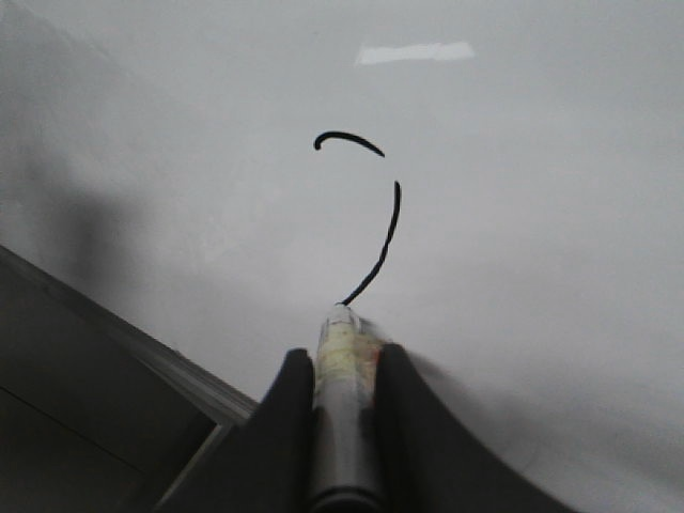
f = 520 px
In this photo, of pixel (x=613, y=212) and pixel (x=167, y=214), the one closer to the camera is pixel (x=613, y=212).
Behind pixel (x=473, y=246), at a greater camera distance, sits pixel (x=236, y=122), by 56 mm.
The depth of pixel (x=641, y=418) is 154 mm.
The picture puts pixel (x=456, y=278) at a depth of 177 mm.
